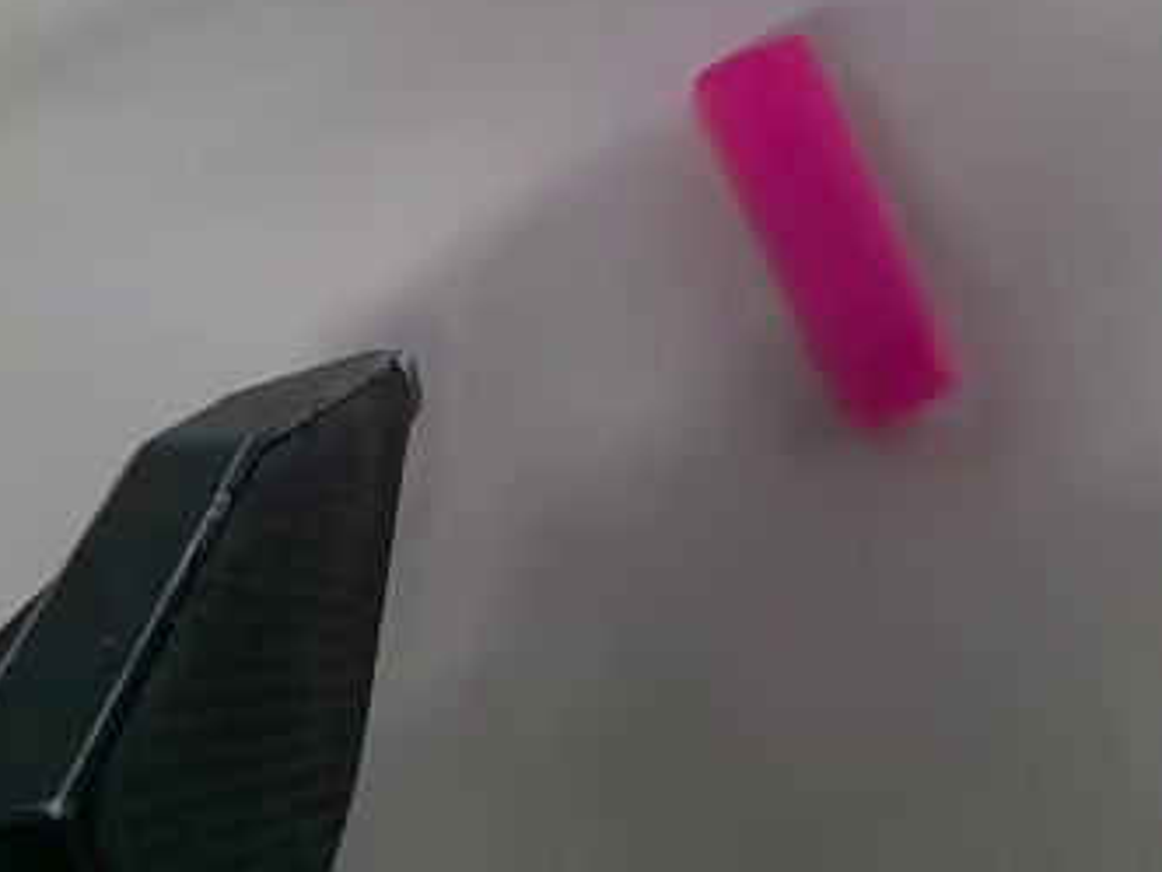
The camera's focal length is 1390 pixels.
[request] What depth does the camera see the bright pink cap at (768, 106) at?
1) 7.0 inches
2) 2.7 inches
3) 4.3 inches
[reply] 3)
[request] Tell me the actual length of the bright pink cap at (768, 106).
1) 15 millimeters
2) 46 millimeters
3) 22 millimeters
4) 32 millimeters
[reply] 4)
